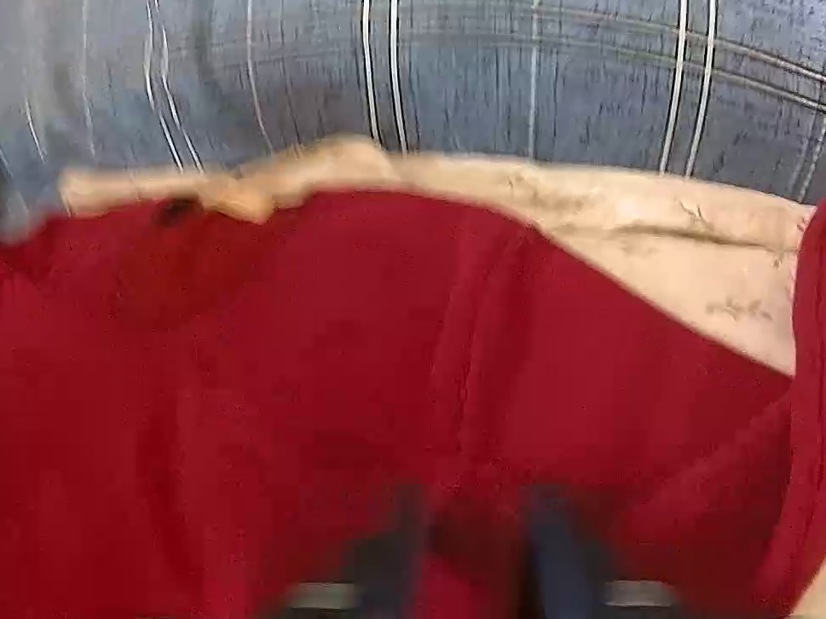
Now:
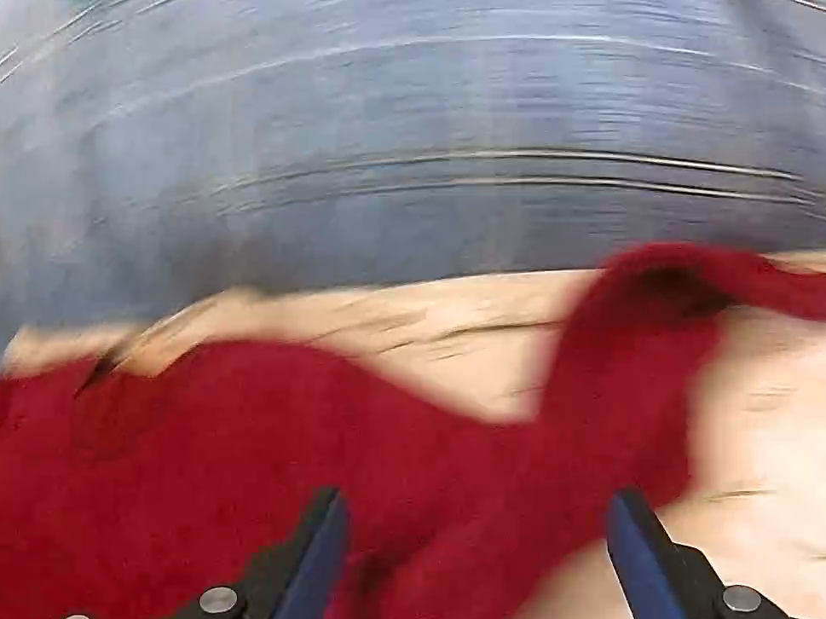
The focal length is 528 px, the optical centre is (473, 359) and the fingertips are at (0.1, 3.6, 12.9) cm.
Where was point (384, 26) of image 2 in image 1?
out of view
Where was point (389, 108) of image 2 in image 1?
out of view
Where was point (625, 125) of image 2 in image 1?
out of view
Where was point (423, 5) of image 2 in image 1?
out of view
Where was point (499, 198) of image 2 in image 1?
[697, 91]
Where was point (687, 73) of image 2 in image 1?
out of view
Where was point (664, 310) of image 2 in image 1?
out of view
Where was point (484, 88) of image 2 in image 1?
out of view
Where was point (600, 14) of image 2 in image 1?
out of view
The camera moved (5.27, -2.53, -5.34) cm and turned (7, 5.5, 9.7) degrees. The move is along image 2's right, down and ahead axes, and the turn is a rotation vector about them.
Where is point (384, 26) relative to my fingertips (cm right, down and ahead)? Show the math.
Match in image 1: out of view, so can't triangulate
Depth by eye ≈ 25.4 cm
Right of the camera ≈ -5.1 cm
Down from the camera ≈ -19.0 cm
Offset = (right, down, depth) − fingertips = (-5.1, -19.0, 25.4) − (0.1, 3.6, 12.9) = (-5.2, -22.6, 12.5) cm
Between the fingers? no
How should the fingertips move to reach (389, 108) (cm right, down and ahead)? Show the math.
Match in image 1: out of view, so can't triangulate
Depth by eye ≈ 27.3 cm
Right of the camera ≈ -4.7 cm
Down from the camera ≈ -14.2 cm
Offset = (right, down, depth) − fingertips = (-4.7, -14.2, 27.3) − (0.1, 3.6, 12.9) = (-4.8, -17.8, 14.4) cm
Between the fingers? no
